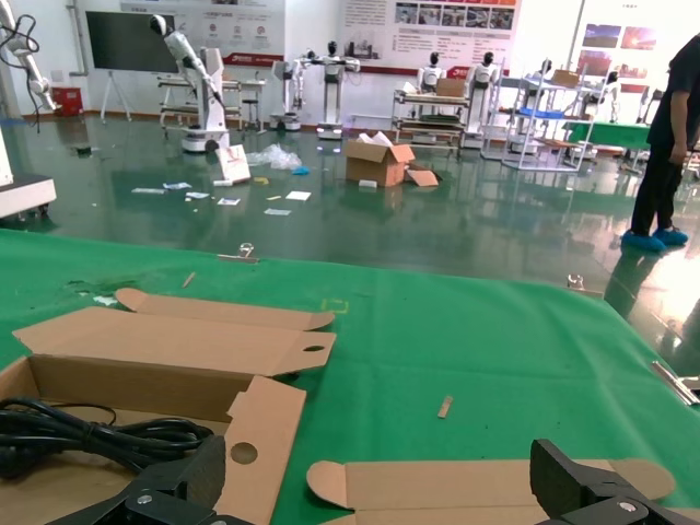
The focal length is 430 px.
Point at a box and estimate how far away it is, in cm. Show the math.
Pixel: (377, 163)
Edge pixels: (347, 161), (404, 166)
Span in the image = √((404 − 347)² + (166 − 161)²) = 57 px
Real span ≈ 56.6 cm
Distance = focal length × real span / span in the image = 430 × 56.6 / 57 = 427.0 cm
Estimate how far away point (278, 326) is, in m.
0.564
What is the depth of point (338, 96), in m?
5.557
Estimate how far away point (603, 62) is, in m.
5.054
